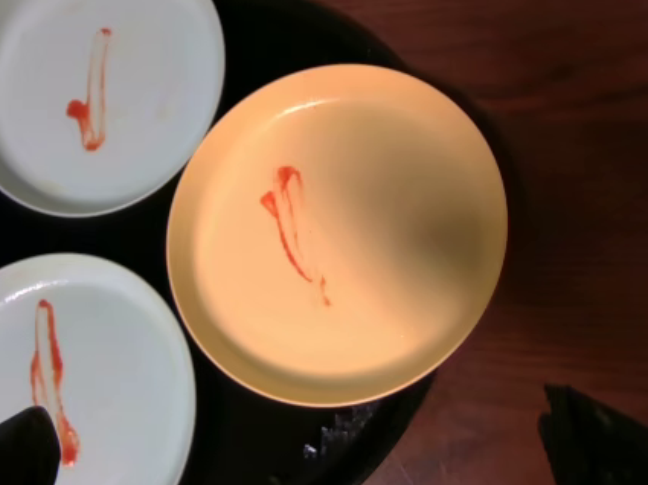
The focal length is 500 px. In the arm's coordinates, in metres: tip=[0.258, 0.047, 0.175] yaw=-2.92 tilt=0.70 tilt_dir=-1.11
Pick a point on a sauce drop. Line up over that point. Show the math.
Sauce drop: at (86, 112)
Going straight down, the gripper lands at: (347, 406)
Offset right in the image: about -0.170 m
Offset up in the image: about 0.182 m
Image right, in the arm's axes = (cos(yaw), sin(yaw)) = (cos(-2.92), sin(-2.92)) = (-0.976, -0.220)
Image up, in the arm's axes = (-sin(yaw), cos(yaw)) = (0.220, -0.976)
Move = offset right * image right + offset up * image up = -0.170 * (-0.976, -0.220) + 0.182 * (0.220, -0.976) = (0.206, -0.140) m
Goal = tip + move = (0.258, 0.047) + (0.206, -0.140) = (0.464, -0.093) m
Distance to move = sqrt(0.206^2 + (-0.140)^2) = 0.249 m
Lined up already (within 0.02 m)? 0.249 >= 0.02, so no
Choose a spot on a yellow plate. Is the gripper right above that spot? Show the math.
Yellow plate: at (337, 237)
Going straight down, the gripper lands at: (347, 406)
Offset right in the image: about -0.005 m
Offset up in the image: about 0.089 m
Image right, in the arm's axes = (cos(yaw), sin(yaw)) = (cos(-2.92), sin(-2.92)) = (-0.976, -0.220)
Image up, in the arm's axes = (-sin(yaw), cos(yaw)) = (0.220, -0.976)
Move = offset right * image right + offset up * image up = -0.005 * (-0.976, -0.220) + 0.089 * (0.220, -0.976) = (0.024, -0.086) m
Goal = tip + move = (0.258, 0.047) + (0.024, -0.086) = (0.282, -0.039) m
Distance to move = sqrt(0.024^2 + (-0.086)^2) = 0.089 m
Lined up (within 0.02 m)? 0.089 >= 0.02, so no
